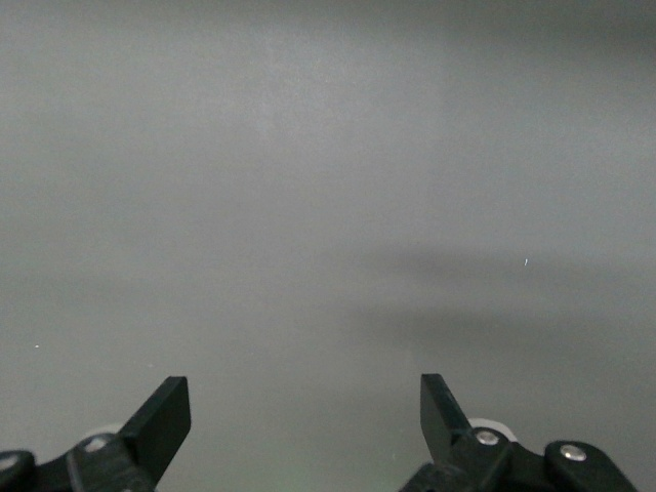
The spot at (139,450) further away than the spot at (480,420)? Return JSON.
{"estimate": false}
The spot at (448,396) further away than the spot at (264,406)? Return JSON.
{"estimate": false}
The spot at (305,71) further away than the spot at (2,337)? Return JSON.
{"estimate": false}
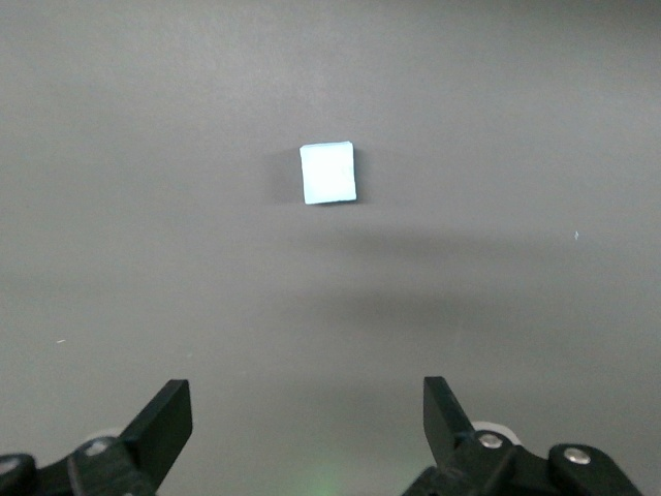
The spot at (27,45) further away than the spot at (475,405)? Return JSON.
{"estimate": false}
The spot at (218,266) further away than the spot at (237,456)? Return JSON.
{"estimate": false}
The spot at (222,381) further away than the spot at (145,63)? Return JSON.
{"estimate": true}
